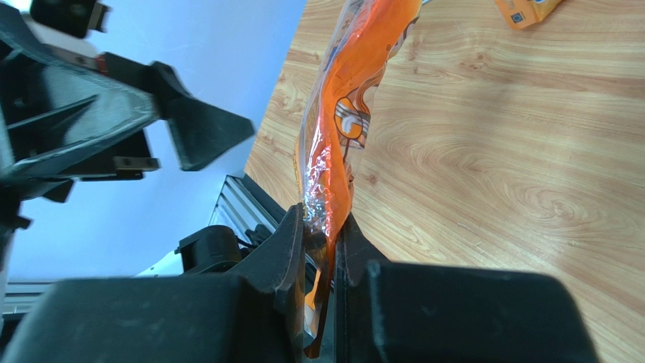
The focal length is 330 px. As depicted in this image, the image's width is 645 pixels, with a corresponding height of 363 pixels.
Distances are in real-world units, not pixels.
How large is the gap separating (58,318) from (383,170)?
38.3cm

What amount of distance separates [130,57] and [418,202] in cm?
54.9

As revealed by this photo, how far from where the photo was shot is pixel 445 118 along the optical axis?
0.35m

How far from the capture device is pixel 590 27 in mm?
262

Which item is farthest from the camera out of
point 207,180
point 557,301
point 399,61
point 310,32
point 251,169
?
point 207,180

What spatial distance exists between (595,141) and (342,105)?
0.798ft

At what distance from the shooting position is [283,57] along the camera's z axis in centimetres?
70.7

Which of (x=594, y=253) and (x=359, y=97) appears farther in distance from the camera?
(x=594, y=253)

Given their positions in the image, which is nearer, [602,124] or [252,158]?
[602,124]

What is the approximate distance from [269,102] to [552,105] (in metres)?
0.50

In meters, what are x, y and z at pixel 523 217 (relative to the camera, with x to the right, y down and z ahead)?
(0.173, 0.031, 0.271)

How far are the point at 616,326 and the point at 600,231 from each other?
0.06 m

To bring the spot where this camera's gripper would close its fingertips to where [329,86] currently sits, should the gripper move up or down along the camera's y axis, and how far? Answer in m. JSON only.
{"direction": "up", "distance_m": 0.048}

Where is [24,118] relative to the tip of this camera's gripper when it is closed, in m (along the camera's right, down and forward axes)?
(-0.157, -0.051, 0.023)

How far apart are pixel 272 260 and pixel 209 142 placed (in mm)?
191

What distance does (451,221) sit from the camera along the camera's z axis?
0.32 m

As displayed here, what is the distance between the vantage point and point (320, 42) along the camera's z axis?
0.57 m

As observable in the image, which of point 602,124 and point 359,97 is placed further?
point 602,124

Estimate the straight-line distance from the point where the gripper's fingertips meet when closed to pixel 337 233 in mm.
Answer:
38

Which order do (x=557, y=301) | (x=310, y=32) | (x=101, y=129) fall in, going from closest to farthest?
(x=557, y=301), (x=101, y=129), (x=310, y=32)

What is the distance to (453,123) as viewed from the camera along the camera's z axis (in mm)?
339

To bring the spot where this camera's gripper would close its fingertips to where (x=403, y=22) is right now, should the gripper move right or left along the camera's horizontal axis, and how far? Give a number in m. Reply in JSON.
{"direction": "right", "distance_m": 0.031}

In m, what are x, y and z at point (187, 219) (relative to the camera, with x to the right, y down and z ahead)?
(-0.299, 0.088, 0.742)

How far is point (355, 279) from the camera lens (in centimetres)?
7.3

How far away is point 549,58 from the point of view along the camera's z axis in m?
0.28

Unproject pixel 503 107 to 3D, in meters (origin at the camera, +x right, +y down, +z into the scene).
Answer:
(0.174, -0.069, 0.303)

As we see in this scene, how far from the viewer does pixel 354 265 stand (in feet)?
0.28
